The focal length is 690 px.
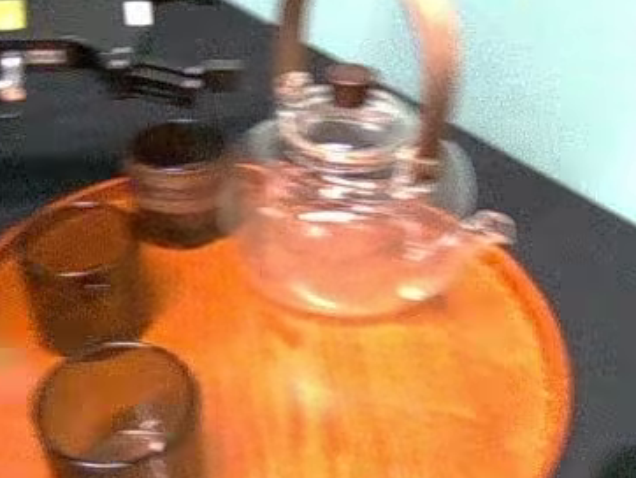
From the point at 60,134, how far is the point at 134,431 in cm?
34.6

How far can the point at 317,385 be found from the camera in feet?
1.15

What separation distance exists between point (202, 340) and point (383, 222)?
11.6 centimetres

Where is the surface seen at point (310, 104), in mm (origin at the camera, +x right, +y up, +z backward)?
(-6, 74, -393)

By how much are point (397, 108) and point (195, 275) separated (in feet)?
0.50

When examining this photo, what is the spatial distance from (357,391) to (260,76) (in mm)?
415

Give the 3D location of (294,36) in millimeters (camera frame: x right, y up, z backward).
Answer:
(-15, 116, -409)

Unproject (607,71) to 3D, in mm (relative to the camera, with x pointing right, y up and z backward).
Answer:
(188, 109, -493)

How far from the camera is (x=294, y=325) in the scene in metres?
0.39

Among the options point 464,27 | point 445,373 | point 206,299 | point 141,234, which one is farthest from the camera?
point 464,27

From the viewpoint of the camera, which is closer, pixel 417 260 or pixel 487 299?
pixel 417 260

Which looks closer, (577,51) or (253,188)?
(253,188)

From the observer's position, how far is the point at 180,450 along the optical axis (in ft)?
0.83

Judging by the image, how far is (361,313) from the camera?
37.9 centimetres

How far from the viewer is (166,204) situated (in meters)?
0.42

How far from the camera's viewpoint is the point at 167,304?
0.40 m

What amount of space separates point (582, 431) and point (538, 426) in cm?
2.2

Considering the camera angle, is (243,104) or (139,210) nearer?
(139,210)

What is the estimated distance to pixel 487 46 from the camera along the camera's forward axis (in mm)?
571

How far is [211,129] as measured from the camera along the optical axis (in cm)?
46.2

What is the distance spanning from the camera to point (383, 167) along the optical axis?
1.185ft

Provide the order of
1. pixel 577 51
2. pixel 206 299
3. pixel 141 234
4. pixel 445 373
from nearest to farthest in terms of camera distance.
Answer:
pixel 445 373 < pixel 206 299 < pixel 141 234 < pixel 577 51

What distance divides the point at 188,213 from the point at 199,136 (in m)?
0.07
